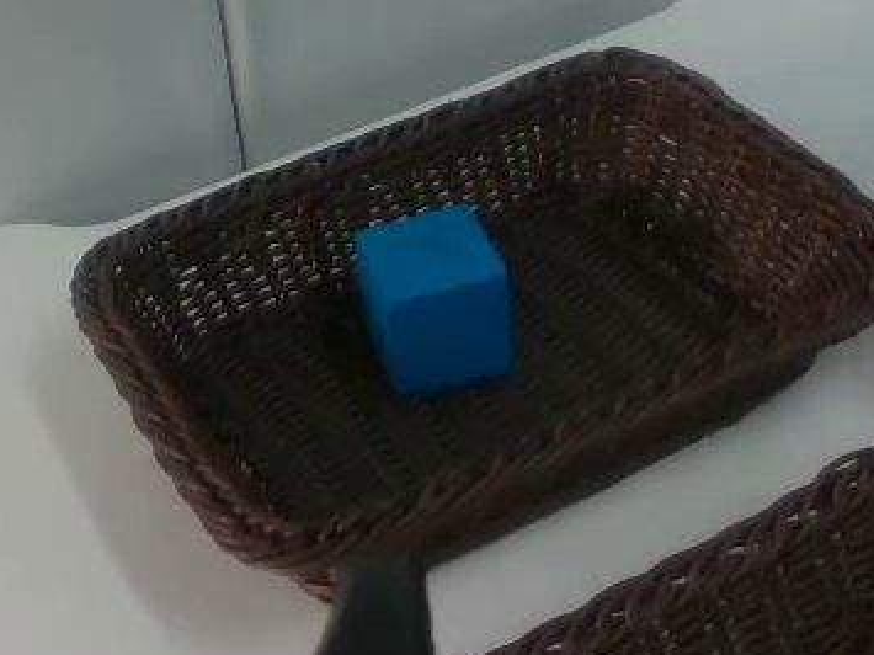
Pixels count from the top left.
> Can I get the width of the blue cube?
[A] 85 mm [B] 55 mm [C] 23 mm [D] 36 mm
B
> What's the distance from my viewpoint to the blue cube?
[A] 569 mm [B] 835 mm
A
